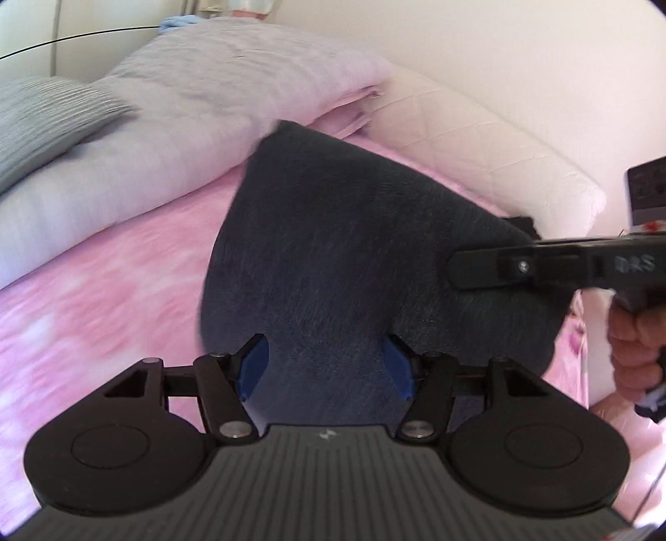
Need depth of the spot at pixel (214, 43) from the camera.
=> 628mm
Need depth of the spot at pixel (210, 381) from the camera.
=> 83mm
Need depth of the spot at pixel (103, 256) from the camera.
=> 354mm
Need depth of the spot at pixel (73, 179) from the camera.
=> 305mm
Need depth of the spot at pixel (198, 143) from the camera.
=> 460mm
